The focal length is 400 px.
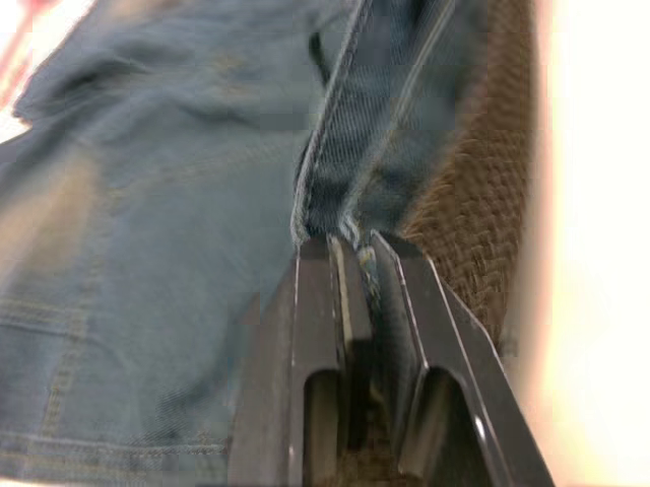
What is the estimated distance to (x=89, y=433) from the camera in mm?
192

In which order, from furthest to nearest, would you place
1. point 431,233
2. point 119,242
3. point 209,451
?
point 119,242 → point 209,451 → point 431,233

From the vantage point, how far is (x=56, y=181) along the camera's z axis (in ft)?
0.889

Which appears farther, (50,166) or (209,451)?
(50,166)

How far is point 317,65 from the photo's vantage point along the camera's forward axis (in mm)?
236

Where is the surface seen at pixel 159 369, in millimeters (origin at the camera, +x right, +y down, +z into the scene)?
(-79, 63, 195)

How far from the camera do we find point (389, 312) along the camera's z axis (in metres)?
0.070

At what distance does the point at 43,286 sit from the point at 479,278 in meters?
0.248

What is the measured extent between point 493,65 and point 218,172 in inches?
6.01

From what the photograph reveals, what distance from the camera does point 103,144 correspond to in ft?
0.884

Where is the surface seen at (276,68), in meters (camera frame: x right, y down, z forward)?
(-0.028, -0.108, 0.247)

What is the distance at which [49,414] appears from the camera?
20.3 centimetres

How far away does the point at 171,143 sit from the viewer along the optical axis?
254mm

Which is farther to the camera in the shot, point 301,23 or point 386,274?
point 301,23

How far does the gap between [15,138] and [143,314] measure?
0.197m

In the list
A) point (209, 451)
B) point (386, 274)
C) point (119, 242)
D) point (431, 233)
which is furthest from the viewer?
point (119, 242)

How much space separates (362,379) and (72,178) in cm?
27.6

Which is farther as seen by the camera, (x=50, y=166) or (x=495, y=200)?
(x=50, y=166)

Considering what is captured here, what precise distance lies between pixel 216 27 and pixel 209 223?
15.2 centimetres

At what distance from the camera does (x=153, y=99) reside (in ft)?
0.880

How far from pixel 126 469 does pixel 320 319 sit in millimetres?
172

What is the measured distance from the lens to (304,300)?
65mm

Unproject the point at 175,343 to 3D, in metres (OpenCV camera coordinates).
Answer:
(-0.073, 0.050, 0.199)
